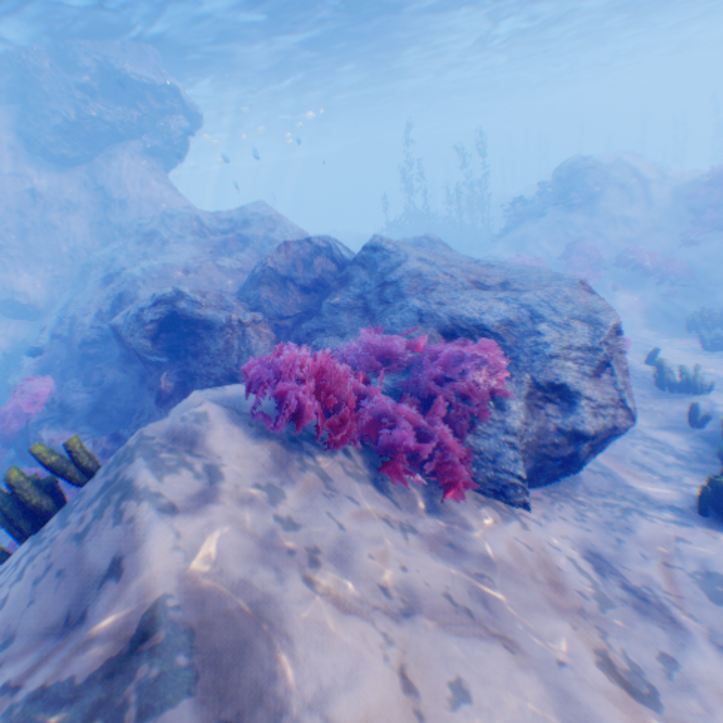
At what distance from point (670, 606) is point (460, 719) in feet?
9.76

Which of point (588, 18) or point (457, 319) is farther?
point (588, 18)

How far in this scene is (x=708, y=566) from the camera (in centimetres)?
527

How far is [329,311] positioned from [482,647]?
21.5ft

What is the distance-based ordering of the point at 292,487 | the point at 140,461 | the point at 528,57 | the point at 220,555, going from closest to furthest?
the point at 220,555, the point at 140,461, the point at 292,487, the point at 528,57

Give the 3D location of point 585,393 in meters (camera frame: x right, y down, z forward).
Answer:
(2.82, 0.38, 6.32)

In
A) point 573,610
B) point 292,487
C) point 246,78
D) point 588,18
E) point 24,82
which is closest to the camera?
point 292,487

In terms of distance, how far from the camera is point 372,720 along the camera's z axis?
2457 mm

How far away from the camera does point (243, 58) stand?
2367 centimetres

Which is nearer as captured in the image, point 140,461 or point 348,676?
point 348,676

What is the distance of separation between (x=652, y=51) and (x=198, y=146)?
44.7 metres

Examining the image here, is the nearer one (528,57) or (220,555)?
(220,555)

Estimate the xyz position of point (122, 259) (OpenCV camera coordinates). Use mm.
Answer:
(-7653, -3273, 14501)

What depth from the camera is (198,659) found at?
233cm

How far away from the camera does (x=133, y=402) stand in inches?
398

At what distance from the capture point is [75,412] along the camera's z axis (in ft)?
32.6

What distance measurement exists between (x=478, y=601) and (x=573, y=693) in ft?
2.47

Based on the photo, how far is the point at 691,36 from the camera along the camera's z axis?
4131cm

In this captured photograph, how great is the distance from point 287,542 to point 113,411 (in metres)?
8.61

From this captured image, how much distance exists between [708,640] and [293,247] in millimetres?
8591

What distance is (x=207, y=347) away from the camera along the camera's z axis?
8.08 metres

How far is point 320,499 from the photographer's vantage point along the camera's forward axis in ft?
12.9

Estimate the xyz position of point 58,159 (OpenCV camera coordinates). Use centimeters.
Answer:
(-1224, -815, 1790)
